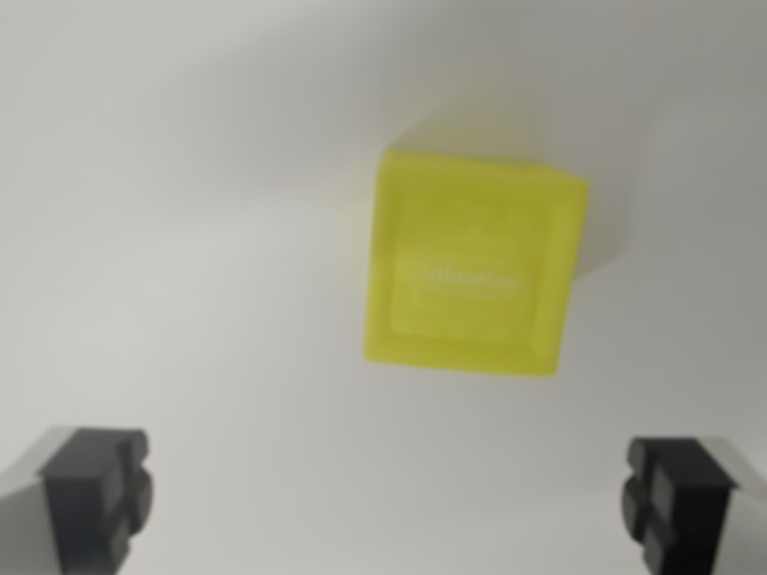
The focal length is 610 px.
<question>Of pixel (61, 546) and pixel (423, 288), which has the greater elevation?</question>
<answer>pixel (61, 546)</answer>
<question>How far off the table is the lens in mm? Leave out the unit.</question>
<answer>207</answer>
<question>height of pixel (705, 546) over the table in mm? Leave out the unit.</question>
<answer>131</answer>
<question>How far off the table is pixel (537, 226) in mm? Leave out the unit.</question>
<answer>55</answer>
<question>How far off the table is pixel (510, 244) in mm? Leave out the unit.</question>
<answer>54</answer>
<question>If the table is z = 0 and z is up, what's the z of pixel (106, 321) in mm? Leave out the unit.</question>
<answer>0</answer>
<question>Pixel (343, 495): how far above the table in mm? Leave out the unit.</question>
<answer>0</answer>
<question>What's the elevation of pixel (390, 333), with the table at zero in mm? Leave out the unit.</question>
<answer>54</answer>
